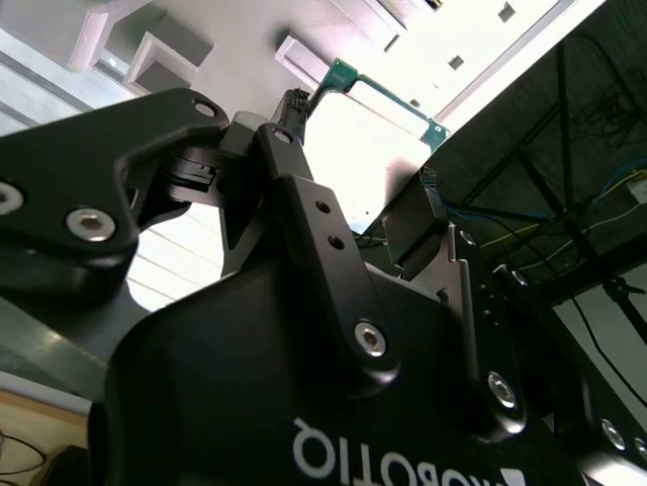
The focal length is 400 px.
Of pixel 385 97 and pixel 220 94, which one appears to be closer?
pixel 385 97

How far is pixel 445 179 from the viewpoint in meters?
1.27

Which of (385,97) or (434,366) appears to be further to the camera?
(385,97)

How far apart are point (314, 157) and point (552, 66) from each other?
116.1cm

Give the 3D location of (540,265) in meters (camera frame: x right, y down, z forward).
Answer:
(0.847, 0.093, 1.540)

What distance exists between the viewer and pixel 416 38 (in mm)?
265

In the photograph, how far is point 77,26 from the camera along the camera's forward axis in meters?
0.13

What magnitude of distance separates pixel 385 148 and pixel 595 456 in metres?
0.11

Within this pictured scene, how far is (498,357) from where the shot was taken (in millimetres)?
85

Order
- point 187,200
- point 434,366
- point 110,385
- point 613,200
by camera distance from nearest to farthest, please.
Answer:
point 110,385 < point 434,366 < point 187,200 < point 613,200

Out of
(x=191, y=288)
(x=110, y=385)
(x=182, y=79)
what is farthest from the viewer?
(x=191, y=288)

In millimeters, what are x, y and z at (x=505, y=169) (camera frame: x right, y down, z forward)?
(573, -223, 1238)

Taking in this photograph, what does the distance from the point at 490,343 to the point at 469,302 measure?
1.2 centimetres

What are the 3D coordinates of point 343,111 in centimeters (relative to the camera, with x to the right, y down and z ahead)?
(0.7, -4.4, 13.5)

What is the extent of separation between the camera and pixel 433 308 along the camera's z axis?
0.321 feet

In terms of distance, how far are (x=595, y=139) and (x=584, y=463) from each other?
138.7 cm

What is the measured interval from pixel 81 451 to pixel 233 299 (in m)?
1.25

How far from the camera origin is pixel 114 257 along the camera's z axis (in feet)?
0.20

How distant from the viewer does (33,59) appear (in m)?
0.27

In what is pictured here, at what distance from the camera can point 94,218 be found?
6.3cm

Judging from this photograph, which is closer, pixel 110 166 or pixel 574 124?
pixel 110 166

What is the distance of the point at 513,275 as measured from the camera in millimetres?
126

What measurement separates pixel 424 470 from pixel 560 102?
1.16 metres
